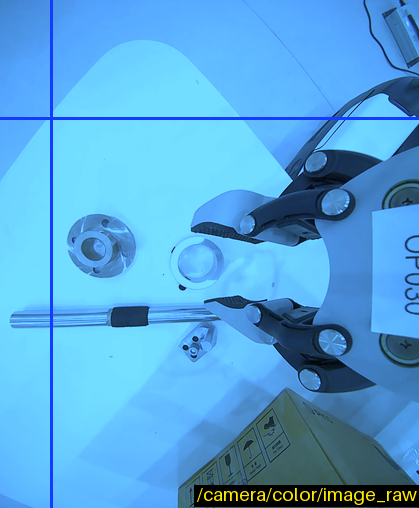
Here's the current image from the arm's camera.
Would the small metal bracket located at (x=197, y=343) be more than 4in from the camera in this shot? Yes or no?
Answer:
yes
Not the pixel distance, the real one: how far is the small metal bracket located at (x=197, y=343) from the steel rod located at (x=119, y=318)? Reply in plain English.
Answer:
A string stretched from the small metal bracket located at (x=197, y=343) to the steel rod located at (x=119, y=318) would measure 3.2in.
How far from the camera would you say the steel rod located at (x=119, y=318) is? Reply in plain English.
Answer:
From where the picture was taken, the steel rod located at (x=119, y=318) is about 6.7in away.
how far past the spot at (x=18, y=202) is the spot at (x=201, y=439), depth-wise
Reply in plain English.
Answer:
The camera's distance to the spot at (x=201, y=439) is greater than its distance to the spot at (x=18, y=202) by 3.3in.
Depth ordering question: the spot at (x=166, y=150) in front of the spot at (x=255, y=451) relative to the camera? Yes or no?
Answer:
yes
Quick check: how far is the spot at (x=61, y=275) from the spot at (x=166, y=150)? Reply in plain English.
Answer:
The spot at (x=61, y=275) and the spot at (x=166, y=150) sit about 5.9in from each other.
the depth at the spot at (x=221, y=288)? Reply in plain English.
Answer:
The spot at (x=221, y=288) has a depth from the camera of 7.6in.
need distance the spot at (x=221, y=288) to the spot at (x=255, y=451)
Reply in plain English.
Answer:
The actual distance between the spot at (x=221, y=288) and the spot at (x=255, y=451) is close to 7.8in.
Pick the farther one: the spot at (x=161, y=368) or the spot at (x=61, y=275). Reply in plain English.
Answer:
Comparing the spot at (x=61, y=275) and the spot at (x=161, y=368), the more distant object is the spot at (x=161, y=368).
